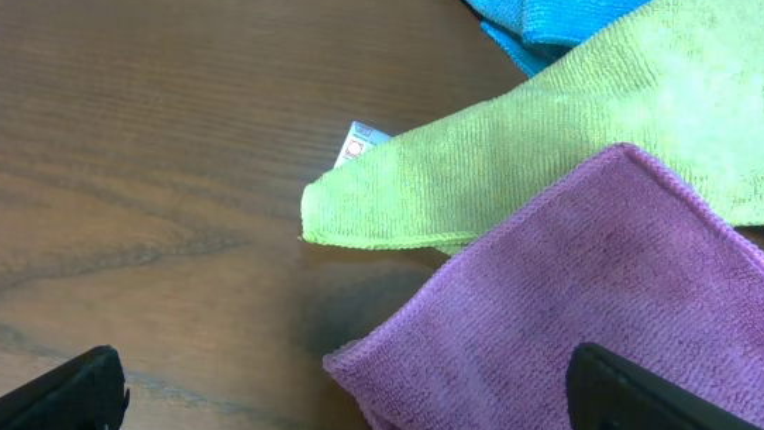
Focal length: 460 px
Held up as a printed transparency and seen from its reverse side, which side of the light green rag at 673,85 would the tag at 365,137 be on, right or left?
Answer: Right.
If the light green rag at 673,85 is nudged a bit to the right in the camera view, does the horizontal gap between it and the tag at 365,137 shrink?
Answer: No.
